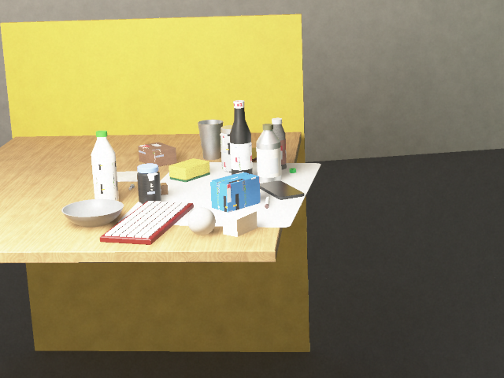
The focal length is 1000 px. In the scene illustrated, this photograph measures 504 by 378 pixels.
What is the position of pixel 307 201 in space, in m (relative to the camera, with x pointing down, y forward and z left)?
(0.071, 5.517, -0.305)

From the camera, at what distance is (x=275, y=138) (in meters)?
2.806

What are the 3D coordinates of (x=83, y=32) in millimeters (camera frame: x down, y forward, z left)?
(-534, 3423, 574)

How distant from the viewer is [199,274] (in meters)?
3.626

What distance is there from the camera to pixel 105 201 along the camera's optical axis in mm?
2579

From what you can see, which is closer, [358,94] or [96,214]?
[96,214]

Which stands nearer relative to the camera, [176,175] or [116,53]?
[176,175]

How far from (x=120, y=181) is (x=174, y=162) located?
238 mm

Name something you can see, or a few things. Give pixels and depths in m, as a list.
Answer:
- phone (280, 190): 2.717 m
- bowl (92, 209): 2.574 m

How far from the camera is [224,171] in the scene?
2968mm

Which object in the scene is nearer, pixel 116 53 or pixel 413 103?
pixel 116 53

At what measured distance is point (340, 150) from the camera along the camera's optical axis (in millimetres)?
6377

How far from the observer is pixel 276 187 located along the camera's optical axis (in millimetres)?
2742

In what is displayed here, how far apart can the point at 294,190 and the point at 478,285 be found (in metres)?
1.791

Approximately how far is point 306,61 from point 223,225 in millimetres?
3927

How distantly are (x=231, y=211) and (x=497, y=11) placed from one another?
13.735 feet

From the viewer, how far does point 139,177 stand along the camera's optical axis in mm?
2639

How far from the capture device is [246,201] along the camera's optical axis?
8.525ft
